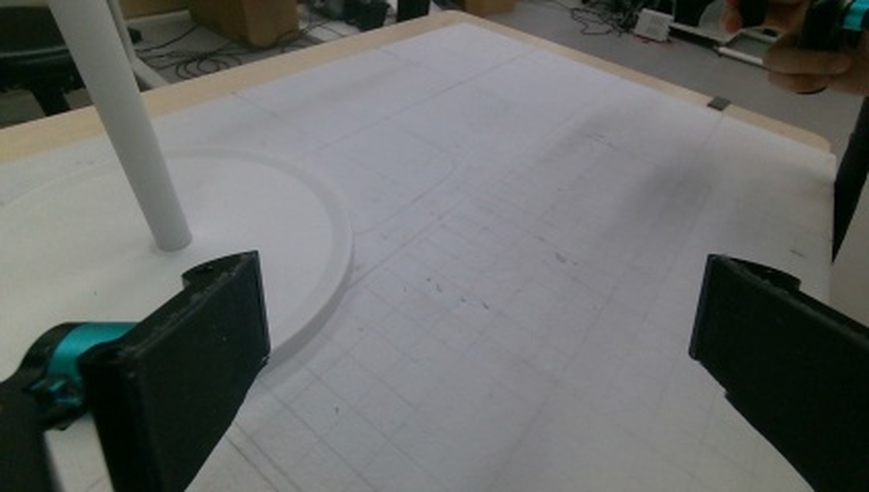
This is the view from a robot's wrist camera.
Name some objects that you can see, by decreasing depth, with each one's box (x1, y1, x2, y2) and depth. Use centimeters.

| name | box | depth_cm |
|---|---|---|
| white round stand | [0, 150, 353, 379] | 24.9 |
| black office chair | [689, 256, 869, 492] | 8.0 |

